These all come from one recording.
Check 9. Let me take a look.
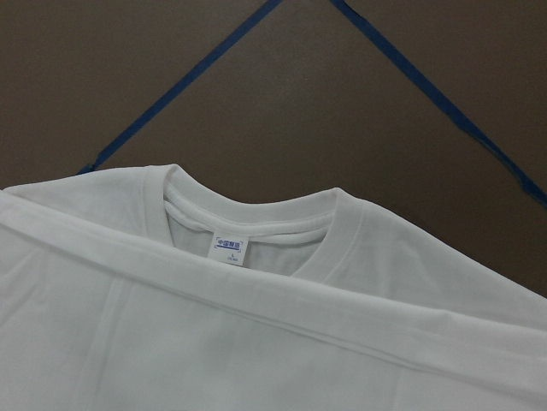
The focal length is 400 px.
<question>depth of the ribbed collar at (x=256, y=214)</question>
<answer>about 32.9 centimeters</answer>
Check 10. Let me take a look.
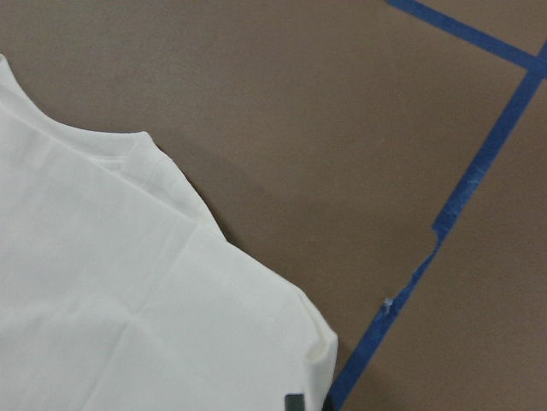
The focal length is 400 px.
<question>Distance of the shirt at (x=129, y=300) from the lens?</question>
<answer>about 23.8 centimeters</answer>
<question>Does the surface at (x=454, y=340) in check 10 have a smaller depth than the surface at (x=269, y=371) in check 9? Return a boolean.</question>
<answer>true</answer>
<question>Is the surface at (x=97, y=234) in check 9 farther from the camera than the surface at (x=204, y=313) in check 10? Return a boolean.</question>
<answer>true</answer>
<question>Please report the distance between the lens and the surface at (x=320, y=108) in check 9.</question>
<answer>about 33.0 centimeters</answer>
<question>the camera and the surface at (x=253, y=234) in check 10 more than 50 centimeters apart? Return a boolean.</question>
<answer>false</answer>
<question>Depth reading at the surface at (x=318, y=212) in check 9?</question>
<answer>about 31.7 centimeters</answer>
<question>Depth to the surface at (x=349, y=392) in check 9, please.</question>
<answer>about 28.1 centimeters</answer>
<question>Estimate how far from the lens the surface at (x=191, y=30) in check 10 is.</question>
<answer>about 28.1 centimeters</answer>
